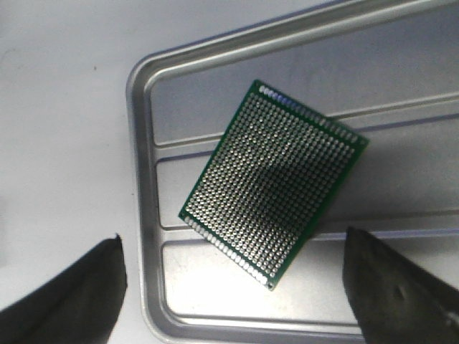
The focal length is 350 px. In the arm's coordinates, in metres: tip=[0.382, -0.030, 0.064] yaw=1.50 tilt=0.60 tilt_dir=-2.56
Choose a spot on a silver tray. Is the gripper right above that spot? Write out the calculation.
Silver tray: at (371, 64)
Where the gripper would land: (278, 242)
Gap right in the image ≈ 0.045 m
Gap up in the image ≈ 0.077 m
Image right, in the arm's axes = (cos(yaw), sin(yaw)) = (cos(1.50), sin(1.50)) = (0.071, 0.997)
Image up, in the arm's axes = (-sin(yaw), cos(yaw)) = (-0.997, 0.071)
Move = gap right * image right + gap up * image up = 0.045 * (0.071, 0.997) + 0.077 * (-0.997, 0.071) = (-0.074, 0.050) m
New position = tip + move = (0.382, -0.030) + (-0.074, 0.050) = (0.308, 0.020) m
Distance to move = sqrt((-0.074)^2 + 0.050^2) = 0.089 m
Lined up (within 0.02 m)? 0.089 >= 0.02, so no
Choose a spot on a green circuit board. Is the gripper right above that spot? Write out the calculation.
Green circuit board: at (282, 158)
Where the gripper would land: (278, 242)
Gap right in the image ≈ 0.004 m
Gap up in the image ≈ 0.038 m
Image right, in the arm's axes = (cos(yaw), sin(yaw)) = (cos(1.50), sin(1.50)) = (0.071, 0.997)
Image up, in the arm's axes = (-sin(yaw), cos(yaw)) = (-0.997, 0.071)
Move = gap right * image right + gap up * image up = 0.004 * (0.071, 0.997) + 0.038 * (-0.997, 0.071) = (-0.038, 0.007) m
New position = tip + move = (0.382, -0.030) + (-0.038, 0.007) = (0.344, -0.023) m
Distance to move = sqrt((-0.038)^2 + 0.007^2) = 0.039 m
Lined up (within 0.02 m)? 0.039 >= 0.02, so no
